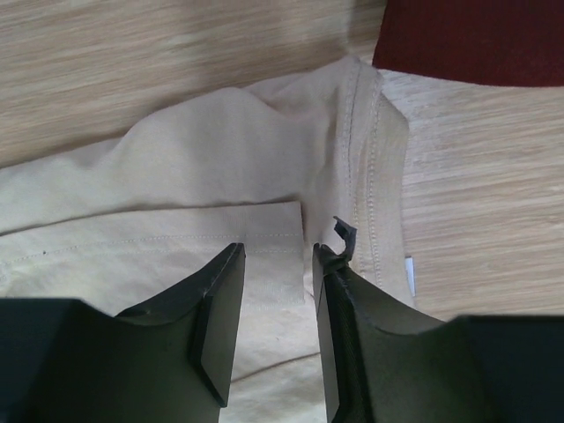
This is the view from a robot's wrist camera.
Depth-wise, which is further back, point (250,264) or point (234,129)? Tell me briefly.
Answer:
That's point (250,264).
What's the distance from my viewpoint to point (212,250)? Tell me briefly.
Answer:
About 17.3 centimeters.
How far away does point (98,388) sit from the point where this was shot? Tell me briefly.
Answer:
Close to 4.2 centimeters.
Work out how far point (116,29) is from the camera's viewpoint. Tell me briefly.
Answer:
Estimated at 13.4 centimeters.
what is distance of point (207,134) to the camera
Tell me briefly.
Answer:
It's roughly 14.8 centimeters from the lens.
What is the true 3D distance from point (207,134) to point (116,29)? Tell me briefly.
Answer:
Just about 5.3 centimeters.
